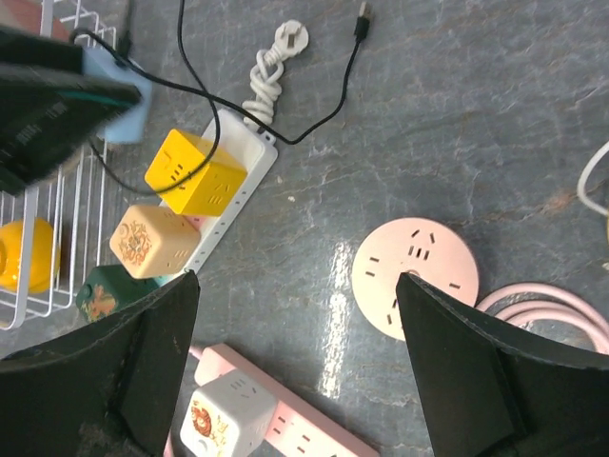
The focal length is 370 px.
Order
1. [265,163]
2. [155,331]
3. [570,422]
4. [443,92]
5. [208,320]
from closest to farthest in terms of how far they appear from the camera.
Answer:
[570,422] < [155,331] < [443,92] < [265,163] < [208,320]

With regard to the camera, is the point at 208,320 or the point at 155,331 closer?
the point at 155,331

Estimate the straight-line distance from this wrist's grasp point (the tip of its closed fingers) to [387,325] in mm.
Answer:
182

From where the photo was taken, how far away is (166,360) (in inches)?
4.43

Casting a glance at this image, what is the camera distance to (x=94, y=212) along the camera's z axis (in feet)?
1.716

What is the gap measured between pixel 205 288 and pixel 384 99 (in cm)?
28.0

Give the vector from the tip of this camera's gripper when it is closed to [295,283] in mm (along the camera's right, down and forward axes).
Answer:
(-5, 34, 229)

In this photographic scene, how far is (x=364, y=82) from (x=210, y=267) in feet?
0.843

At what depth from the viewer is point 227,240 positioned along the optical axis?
1.368 ft

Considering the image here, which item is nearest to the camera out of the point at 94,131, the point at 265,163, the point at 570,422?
the point at 570,422

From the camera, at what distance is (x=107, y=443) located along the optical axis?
0.080 metres

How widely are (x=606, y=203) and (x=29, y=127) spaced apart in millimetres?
371

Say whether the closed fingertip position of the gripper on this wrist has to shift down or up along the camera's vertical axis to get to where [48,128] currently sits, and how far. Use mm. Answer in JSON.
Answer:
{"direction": "up", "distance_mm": 74}

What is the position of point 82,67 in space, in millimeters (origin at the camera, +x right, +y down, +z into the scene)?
(-136, -100, 227)

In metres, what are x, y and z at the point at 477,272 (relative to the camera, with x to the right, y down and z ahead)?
(0.131, 0.033, 0.278)

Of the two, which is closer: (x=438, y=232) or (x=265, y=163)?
(x=438, y=232)

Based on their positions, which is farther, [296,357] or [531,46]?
[296,357]

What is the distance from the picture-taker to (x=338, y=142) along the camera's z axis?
0.363 m

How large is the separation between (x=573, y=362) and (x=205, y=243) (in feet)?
1.201

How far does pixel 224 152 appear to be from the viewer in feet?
1.211

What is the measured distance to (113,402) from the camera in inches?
3.24

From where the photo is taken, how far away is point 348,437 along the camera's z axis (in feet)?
1.097

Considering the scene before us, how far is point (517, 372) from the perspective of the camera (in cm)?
6.6

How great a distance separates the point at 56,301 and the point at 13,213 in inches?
7.17

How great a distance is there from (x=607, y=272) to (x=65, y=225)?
25.30 inches

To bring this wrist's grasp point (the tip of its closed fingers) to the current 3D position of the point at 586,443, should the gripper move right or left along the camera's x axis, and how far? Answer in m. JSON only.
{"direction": "right", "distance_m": 0.044}

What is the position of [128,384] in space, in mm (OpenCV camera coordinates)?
(-42, 37, 89)
